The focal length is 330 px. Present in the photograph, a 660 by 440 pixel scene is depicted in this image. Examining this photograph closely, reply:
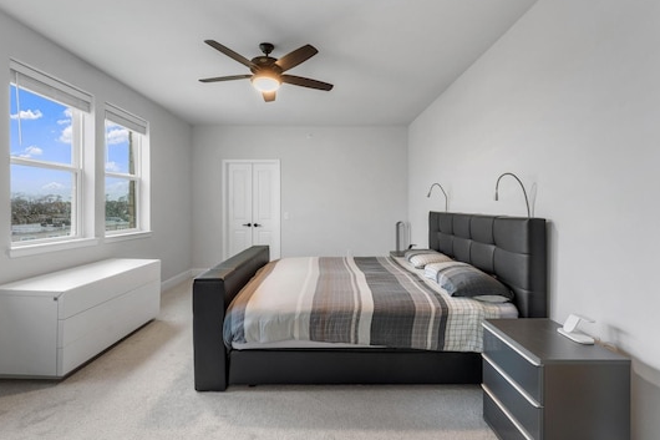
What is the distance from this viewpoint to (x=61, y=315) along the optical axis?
2.20m

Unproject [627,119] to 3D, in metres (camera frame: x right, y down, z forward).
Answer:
(1.37, -0.47, 1.53)

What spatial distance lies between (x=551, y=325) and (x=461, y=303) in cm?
49

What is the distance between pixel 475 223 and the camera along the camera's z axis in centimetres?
277

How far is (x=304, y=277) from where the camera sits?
2.80m

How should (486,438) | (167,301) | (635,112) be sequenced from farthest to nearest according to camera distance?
(167,301), (486,438), (635,112)

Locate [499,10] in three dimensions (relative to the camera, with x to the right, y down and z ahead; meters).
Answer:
(1.16, -1.43, 2.23)

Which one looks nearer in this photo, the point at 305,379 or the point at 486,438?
the point at 486,438

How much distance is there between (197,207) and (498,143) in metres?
4.61

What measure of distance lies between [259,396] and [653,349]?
6.57 feet

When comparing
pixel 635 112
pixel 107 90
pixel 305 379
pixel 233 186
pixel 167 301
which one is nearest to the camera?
pixel 635 112

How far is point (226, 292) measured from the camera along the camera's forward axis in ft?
7.15

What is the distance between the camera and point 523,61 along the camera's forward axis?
91.3 inches

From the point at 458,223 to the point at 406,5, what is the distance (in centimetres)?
187

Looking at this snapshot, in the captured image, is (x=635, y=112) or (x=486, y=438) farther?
(x=486, y=438)

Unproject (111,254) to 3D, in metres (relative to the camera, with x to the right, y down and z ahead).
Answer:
(-2.33, 0.37, 3.52)

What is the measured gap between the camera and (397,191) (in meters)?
5.57

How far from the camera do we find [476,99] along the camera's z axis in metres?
3.06

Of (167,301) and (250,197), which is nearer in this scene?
(167,301)

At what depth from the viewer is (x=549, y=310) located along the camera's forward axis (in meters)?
2.10

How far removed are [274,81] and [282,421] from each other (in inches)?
95.0

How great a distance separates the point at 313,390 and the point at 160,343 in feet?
5.08

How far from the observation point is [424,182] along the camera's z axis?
4699mm
